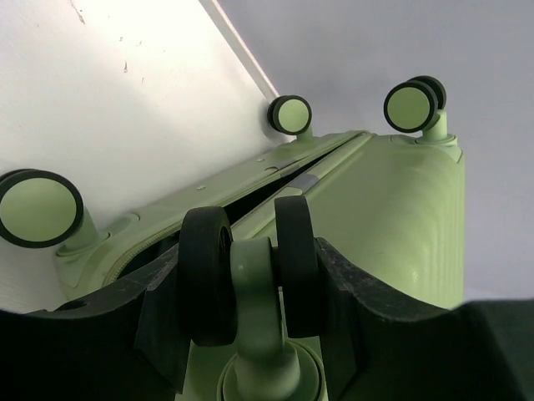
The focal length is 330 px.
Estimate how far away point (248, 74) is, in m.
0.454
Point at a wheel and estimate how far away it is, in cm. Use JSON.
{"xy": [42, 205], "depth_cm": 23.4}
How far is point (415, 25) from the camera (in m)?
0.363
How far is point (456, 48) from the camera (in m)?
0.368
